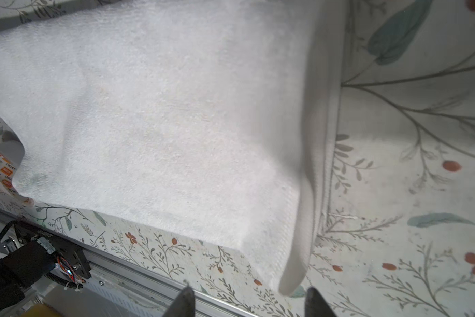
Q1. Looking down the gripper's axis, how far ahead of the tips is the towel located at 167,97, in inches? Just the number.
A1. 3.6

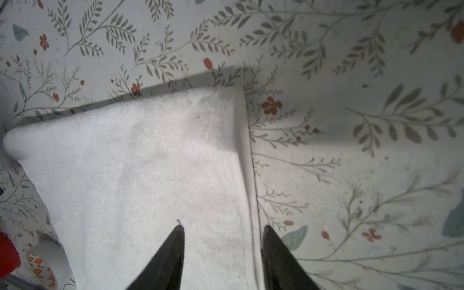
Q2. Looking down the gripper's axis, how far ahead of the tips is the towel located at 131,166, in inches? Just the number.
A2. 4.0

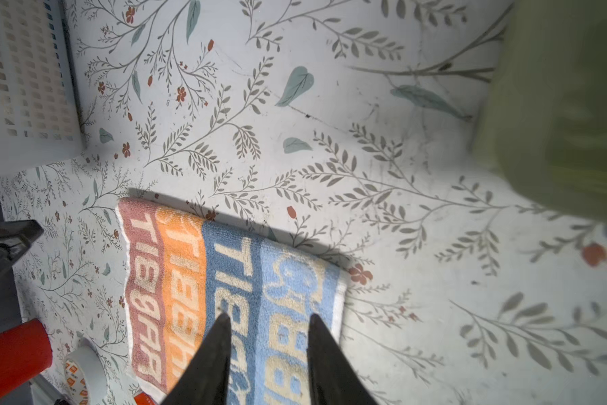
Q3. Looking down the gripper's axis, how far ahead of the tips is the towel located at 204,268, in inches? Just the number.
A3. 4.3

